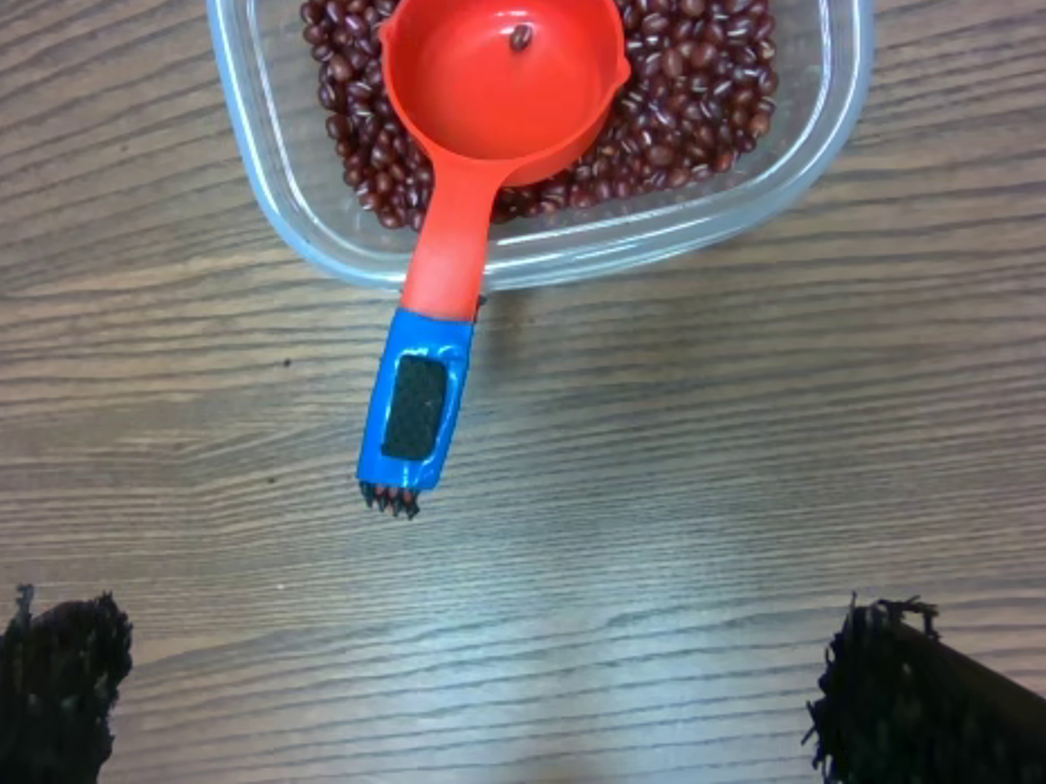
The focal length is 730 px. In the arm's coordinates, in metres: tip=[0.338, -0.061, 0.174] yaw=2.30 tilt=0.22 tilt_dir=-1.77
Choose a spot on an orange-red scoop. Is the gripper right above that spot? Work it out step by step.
Orange-red scoop: pixel (501, 55)
Where the gripper would land: (551, 347)
Gap right in the picture ≈ -0.014 m
Gap up in the picture ≈ 0.093 m
Picture right, in the arm's axes = (cos(yaw), sin(yaw)) = (cos(2.30), sin(2.30)) = (-0.666, 0.746)
Picture up, in the arm's axes = (-sin(yaw), cos(yaw)) = (-0.746, -0.666)
Move = gap right × picture right + gap up × picture up = -0.014 × (-0.666, 0.746) + 0.093 × (-0.746, -0.666) = (-0.060, -0.072) m
Goal = tip + move = (0.338, -0.061) + (-0.060, -0.072) = (0.278, -0.133) m
Length of the move = √((-0.060)² + (-0.072)²) = 0.094 m
Lined up (within 0.02 m)? 0.094 ≥ 0.02, so no
